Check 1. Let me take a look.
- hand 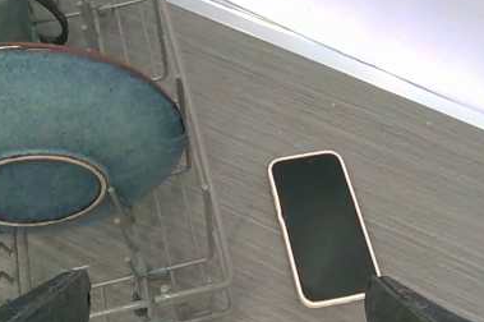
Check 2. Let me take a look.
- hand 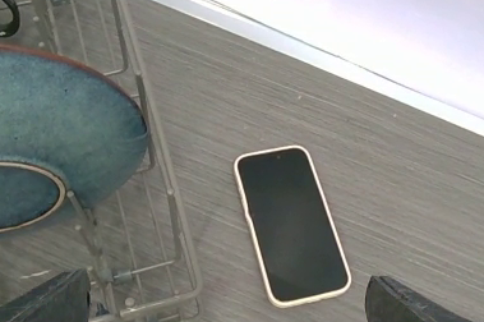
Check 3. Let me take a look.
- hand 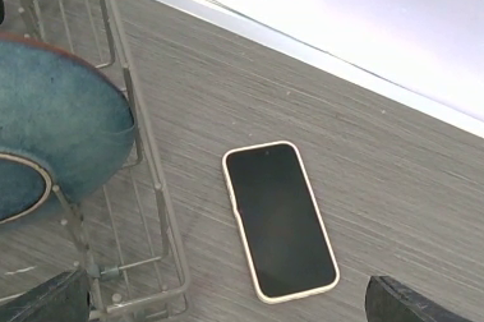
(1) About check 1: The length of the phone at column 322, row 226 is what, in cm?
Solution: 15.2 centimeters.
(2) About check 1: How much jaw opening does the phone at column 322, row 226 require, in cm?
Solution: Looks like 7.7 centimeters.
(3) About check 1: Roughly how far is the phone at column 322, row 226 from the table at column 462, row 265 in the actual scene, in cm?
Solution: That's roughly 13.4 centimeters.
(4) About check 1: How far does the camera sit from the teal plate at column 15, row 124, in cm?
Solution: It's roughly 27.1 centimeters from the lens.
